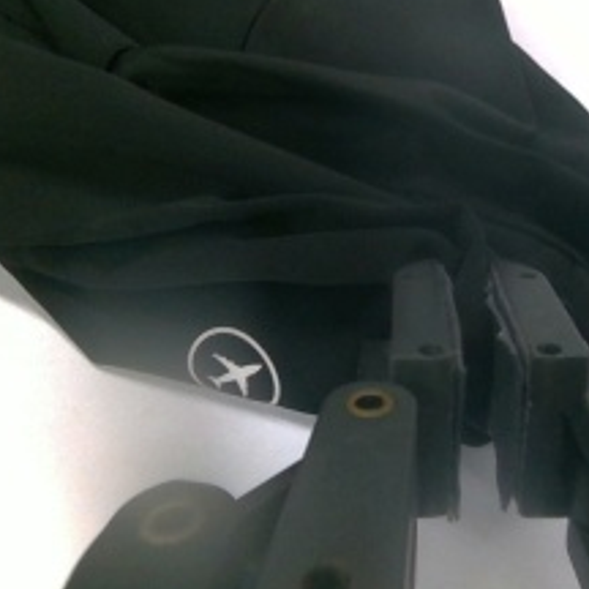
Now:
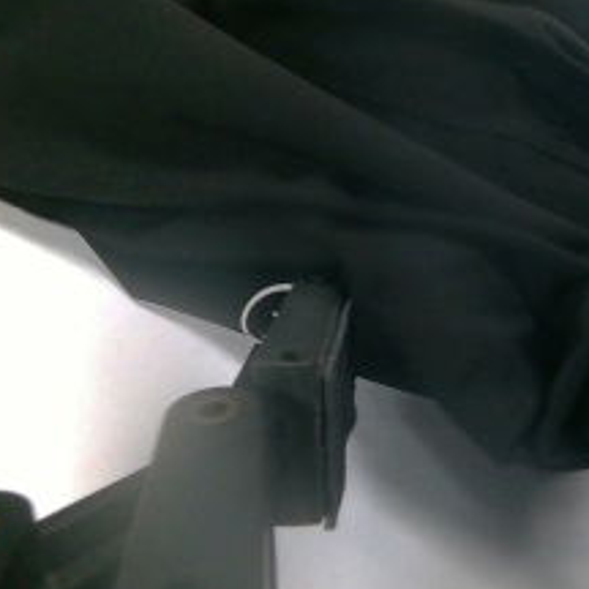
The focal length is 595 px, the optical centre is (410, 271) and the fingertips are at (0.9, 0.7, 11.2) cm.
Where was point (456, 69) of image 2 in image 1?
[370, 134]
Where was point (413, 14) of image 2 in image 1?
[325, 89]
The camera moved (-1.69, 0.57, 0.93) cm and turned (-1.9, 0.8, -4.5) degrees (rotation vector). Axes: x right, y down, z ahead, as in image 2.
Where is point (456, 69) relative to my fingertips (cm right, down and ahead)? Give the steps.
Same point in image 1: (370, 134)
Lens distortion: small
Without the rotation = (370, 134) rotated by (1.9, -0.8, 4.5) degrees = (373, 110)
Shift in x = 373 - 456 = -83 px
Pixels from centre = 373 - 410 = -37 px
Depth = (focal length * move right - pixels from centre * move ahead) / shift = (595 * (-1.69) - (-37) * 0.93) / (-83) = (-1005.55 - (-34.41)) / (-83) = -971.14 / (-83) = 11.7 cm
Right of the camera = (x - centre x) * depth / focal length = (456 - 410) * 11.7 / 595 = 0.9 cm
Down from the camera = (y - centre y) * depth / focal length = (69 - 271) * 11.7 / 595 = -4.0 cm
Offset = (right, down, depth) - fingertips = (0.9, -4.0, 11.7) - (0.9, 0.7, 11.2) = (0.0, -4.7, 0.5) cm
Between the fingers? no
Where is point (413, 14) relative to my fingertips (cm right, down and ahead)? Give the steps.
Same point in image 1: (325, 89)
Lens distortion: small
Without the rotation = (325, 89) rotated by (1.9, -0.8, 4.5) degrees = (331, 60)
Shift in x = 331 - 413 = -82 px
Pixels from centre = 331 - 410 = -79 px
Depth = (focal length * move right - pixels from centre * move ahead) / shift = (595 * (-1.69) - (-79) * 0.93) / (-82) = (-1005.55 - (-73.47)) / (-82) = -932.08 / (-82) = 11.4 cm
Right of the camera = (x - centre x) * depth / focal length = (413 - 410) * 11.4 / 595 = 0.1 cm
Down from the camera = (y - centre y) * depth / focal length = (14 - 271) * 11.4 / 595 = -4.9 cm
Offset = (right, down, depth) - fingertips = (0.1, -4.9, 11.4) - (0.9, 0.7, 11.2) = (-0.8, -5.6, 0.2) cm
Between the fingers? no
